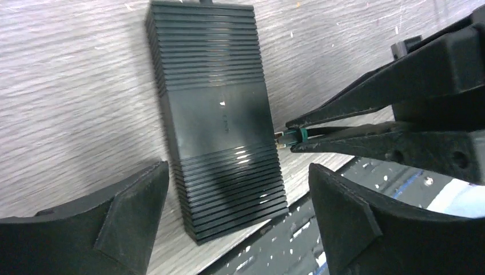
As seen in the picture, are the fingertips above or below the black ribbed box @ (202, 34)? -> Below.
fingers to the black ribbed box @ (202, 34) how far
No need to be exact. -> About 3 inches.
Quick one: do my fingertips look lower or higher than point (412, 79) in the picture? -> Lower.
